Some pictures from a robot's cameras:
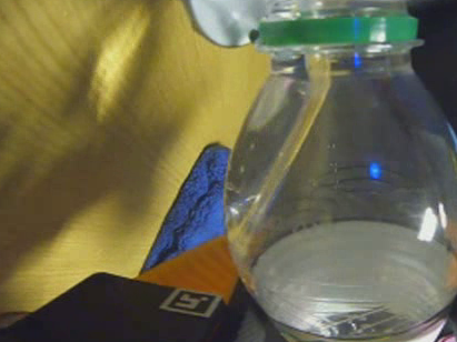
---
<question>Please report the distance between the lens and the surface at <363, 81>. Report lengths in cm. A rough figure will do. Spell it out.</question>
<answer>Six centimetres.</answer>
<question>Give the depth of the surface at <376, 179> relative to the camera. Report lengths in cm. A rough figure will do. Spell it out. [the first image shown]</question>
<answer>Six centimetres.</answer>
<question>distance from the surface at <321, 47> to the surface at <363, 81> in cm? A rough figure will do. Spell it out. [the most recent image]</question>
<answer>One centimetre.</answer>
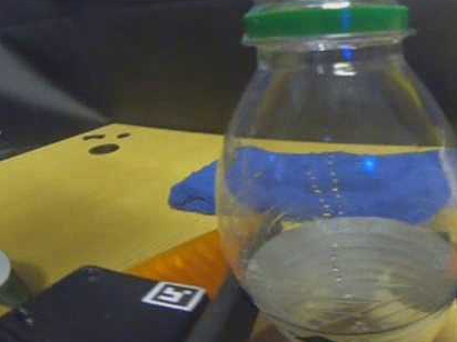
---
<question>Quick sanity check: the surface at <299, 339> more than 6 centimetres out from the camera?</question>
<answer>Yes.</answer>
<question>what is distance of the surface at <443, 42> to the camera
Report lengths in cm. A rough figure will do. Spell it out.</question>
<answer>Thirty centimetres.</answer>
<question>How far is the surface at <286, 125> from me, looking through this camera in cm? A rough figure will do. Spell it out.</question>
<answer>Eight centimetres.</answer>
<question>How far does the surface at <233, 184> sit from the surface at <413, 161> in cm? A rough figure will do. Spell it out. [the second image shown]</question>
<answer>Five centimetres.</answer>
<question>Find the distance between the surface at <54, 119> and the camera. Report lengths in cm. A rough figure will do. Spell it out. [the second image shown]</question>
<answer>Sixty-nine centimetres.</answer>
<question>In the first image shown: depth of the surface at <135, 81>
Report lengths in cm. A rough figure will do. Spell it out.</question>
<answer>Eleven centimetres.</answer>
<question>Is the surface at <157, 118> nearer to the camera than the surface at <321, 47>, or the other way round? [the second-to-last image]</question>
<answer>The surface at <321, 47>.</answer>
